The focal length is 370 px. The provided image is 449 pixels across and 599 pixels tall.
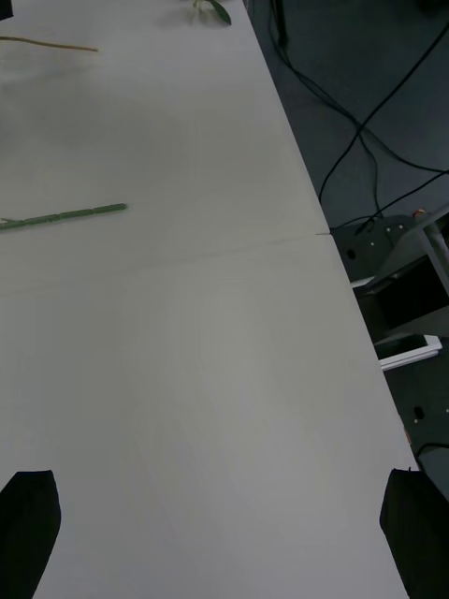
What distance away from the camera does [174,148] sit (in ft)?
1.285

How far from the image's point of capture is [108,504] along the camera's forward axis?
0.279m

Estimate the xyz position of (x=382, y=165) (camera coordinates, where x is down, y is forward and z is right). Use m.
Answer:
(-0.488, 1.319, 0.578)

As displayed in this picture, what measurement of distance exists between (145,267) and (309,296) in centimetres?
15.6

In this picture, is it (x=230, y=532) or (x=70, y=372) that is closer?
(x=230, y=532)

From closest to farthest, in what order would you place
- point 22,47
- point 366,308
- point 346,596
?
point 346,596 → point 22,47 → point 366,308

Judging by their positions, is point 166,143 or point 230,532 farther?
point 166,143

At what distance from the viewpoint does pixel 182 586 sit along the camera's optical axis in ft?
0.865

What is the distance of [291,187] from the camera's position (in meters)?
0.384

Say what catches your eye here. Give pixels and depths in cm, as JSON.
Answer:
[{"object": "rose stem", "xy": [67, 215], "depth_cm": 35.6}]

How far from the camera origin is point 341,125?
1375mm

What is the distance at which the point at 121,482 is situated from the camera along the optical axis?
28.4 centimetres

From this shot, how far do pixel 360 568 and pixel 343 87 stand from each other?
161.1cm

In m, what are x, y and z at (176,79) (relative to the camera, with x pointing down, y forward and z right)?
(-0.258, 0.425, -0.054)

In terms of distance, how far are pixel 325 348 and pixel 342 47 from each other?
5.478 ft

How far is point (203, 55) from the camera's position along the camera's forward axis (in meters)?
0.441

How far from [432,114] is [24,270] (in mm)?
1626

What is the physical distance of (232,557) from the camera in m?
0.271
